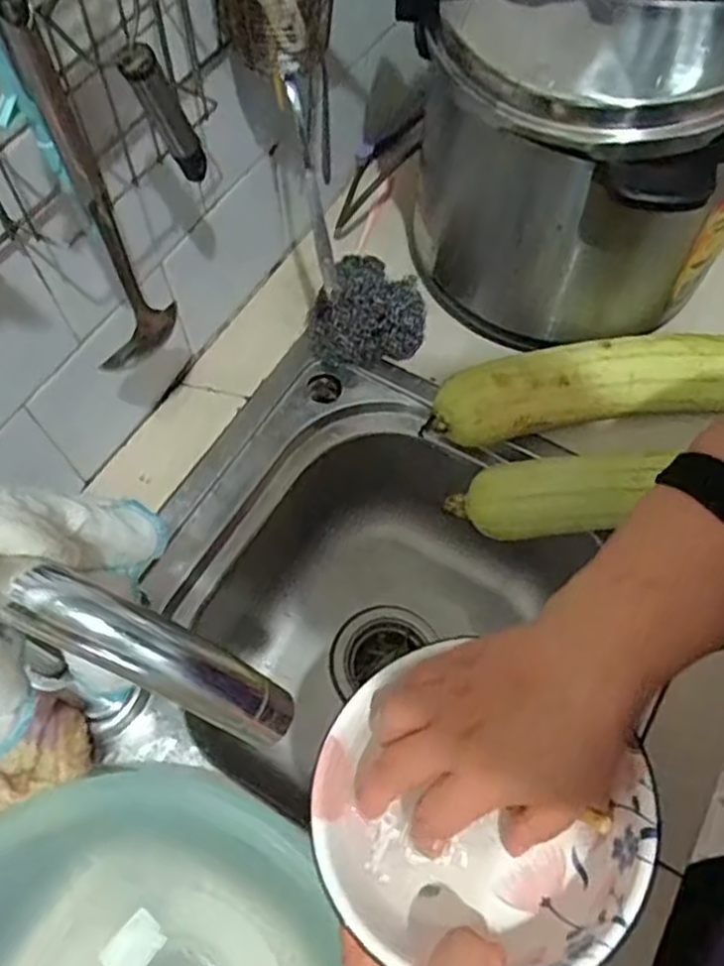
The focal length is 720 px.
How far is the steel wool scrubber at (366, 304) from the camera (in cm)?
64.7
